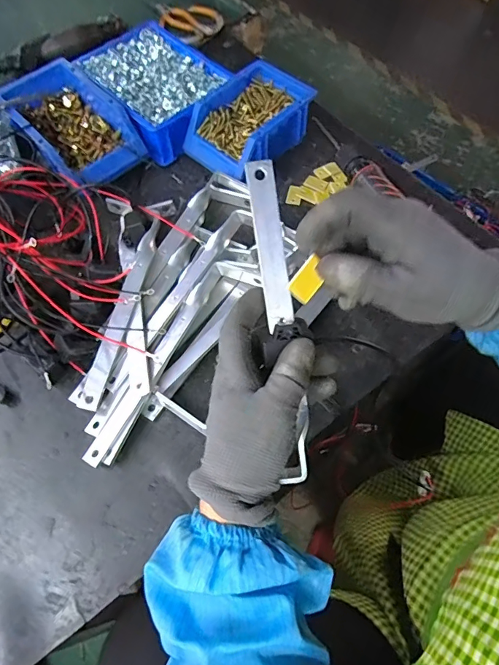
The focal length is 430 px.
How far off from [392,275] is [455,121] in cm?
178.5

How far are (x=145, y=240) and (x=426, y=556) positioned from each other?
457mm

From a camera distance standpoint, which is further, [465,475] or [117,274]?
[465,475]

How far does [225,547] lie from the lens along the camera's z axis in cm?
26.5

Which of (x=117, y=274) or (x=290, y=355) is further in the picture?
(x=117, y=274)

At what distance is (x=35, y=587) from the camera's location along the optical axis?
1.218 feet

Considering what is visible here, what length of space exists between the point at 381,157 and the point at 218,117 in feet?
0.747

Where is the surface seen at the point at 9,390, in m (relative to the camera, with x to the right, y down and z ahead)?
(-0.254, 0.061, 0.455)

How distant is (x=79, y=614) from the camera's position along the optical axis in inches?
14.22

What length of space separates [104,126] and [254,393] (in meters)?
0.479

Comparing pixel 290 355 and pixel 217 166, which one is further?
pixel 217 166

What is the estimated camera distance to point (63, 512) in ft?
1.314

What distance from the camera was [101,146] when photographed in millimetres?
574

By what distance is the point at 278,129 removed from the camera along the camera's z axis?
0.548m

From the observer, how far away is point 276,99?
22.18 inches

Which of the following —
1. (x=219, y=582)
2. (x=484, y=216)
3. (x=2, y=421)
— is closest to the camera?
(x=219, y=582)

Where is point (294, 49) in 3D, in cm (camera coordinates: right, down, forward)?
(20.6, -130.2, 197.7)

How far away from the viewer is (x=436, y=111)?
172.2 centimetres

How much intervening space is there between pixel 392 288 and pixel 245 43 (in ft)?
2.336

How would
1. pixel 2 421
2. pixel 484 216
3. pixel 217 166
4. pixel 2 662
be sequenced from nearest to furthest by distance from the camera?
1. pixel 2 662
2. pixel 2 421
3. pixel 217 166
4. pixel 484 216

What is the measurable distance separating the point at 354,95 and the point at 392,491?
1.616 meters

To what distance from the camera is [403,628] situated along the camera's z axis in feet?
1.343

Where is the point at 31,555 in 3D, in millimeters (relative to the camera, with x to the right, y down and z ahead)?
(-194, 198, 382)
